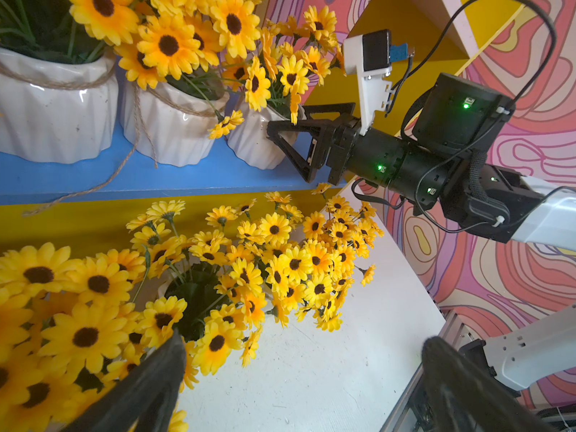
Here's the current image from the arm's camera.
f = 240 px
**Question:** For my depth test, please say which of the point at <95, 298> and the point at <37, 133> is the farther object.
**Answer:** The point at <37, 133>.

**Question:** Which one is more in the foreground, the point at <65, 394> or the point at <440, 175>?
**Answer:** The point at <65, 394>.

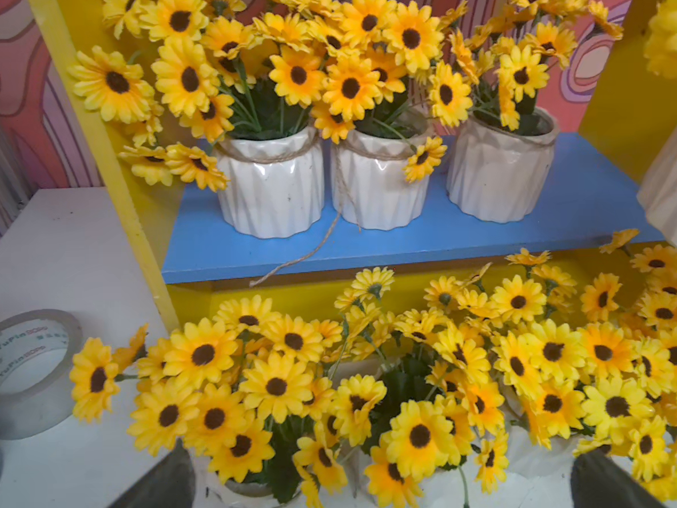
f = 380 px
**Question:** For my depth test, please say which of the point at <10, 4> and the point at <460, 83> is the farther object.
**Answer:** The point at <10, 4>.

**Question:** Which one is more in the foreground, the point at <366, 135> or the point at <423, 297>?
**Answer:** The point at <366, 135>.

